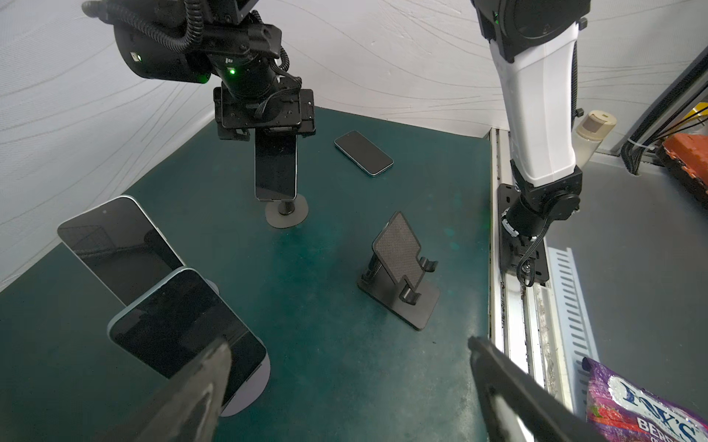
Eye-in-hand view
| sideways and up-down gripper shift to the round-based phone stand at (252, 389) | Left by 4.8 inches and down by 9.2 inches. |
